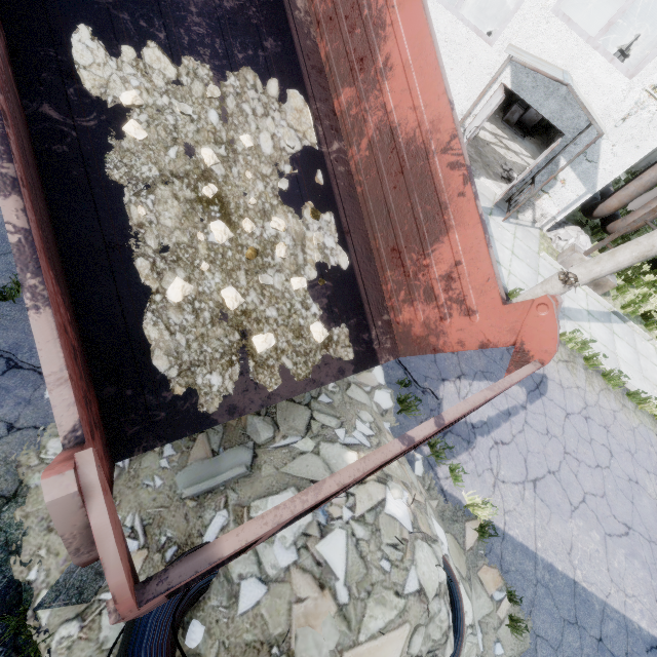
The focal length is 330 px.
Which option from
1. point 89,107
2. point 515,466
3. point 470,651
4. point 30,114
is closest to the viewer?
point 30,114

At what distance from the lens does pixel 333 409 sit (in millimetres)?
4422

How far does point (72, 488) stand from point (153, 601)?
2.03 ft

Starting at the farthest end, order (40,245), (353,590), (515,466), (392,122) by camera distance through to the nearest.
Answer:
(515,466) → (392,122) → (353,590) → (40,245)

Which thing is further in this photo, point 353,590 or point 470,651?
point 470,651

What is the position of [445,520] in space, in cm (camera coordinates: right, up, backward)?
(166, -275, -469)

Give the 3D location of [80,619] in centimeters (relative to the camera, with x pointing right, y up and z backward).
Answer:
(-214, -251, -284)

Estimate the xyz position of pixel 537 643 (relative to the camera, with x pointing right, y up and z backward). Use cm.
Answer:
(284, -428, -447)

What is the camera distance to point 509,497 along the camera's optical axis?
17.8 feet

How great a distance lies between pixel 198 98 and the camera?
3041mm

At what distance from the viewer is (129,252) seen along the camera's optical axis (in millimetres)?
2588

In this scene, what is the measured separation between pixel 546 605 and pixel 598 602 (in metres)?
1.20

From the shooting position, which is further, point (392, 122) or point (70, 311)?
point (392, 122)

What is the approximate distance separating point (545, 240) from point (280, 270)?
449 inches

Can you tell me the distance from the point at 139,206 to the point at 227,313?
3.55 ft

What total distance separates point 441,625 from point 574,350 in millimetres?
7783

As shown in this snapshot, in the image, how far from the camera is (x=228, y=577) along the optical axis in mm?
2988

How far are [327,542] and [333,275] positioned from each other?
2670 millimetres

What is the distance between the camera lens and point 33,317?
1.18 meters

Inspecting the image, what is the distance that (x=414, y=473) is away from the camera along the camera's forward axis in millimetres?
4773

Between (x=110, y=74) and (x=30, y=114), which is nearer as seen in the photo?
(x=30, y=114)

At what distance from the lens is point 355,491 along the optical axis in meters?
3.57

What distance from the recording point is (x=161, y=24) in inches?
118
